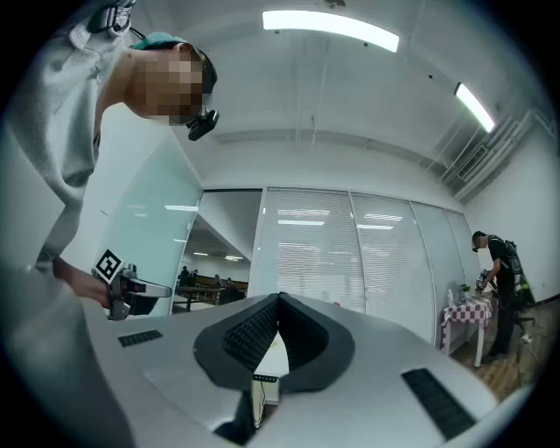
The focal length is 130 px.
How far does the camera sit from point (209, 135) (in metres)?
1.799

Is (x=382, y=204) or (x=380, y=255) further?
(x=382, y=204)

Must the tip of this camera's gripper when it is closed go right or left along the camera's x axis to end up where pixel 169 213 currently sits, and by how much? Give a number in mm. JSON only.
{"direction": "left", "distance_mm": 1163}

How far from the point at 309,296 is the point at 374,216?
1209 mm

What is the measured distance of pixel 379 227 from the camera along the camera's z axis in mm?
1370

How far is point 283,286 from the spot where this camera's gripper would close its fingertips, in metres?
1.149

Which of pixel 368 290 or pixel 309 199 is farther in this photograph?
pixel 309 199

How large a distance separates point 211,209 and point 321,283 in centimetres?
163.0

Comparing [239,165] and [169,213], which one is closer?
[169,213]

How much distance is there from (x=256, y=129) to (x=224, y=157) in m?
0.681

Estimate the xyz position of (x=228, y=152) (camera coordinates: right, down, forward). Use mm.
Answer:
(-872, -1232, 1959)

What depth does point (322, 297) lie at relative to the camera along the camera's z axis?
1094 mm

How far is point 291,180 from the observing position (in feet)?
5.400

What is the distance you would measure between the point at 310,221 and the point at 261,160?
3.894 ft

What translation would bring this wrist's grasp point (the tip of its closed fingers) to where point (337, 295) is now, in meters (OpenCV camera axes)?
(0.528, 0.587, 0.988)

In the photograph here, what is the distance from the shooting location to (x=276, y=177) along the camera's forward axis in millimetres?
1677

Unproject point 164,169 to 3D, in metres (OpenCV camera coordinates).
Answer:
(-1.191, -0.582, 1.024)

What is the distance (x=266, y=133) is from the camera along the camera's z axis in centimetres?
194.3

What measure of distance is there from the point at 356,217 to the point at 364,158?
125.3cm

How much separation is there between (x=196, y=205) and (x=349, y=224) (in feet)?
6.210

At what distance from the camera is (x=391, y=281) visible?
109.7 centimetres

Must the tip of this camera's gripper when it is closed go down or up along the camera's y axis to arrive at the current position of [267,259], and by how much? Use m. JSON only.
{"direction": "down", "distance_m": 0.267}

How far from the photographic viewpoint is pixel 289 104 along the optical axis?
147.8 cm

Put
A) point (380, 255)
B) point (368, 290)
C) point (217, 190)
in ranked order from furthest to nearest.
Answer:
1. point (217, 190)
2. point (380, 255)
3. point (368, 290)

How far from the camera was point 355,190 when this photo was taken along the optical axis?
62.17 inches

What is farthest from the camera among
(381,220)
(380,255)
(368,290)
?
(381,220)

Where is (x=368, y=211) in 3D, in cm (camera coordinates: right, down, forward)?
(109.0, -18.8, 146.6)
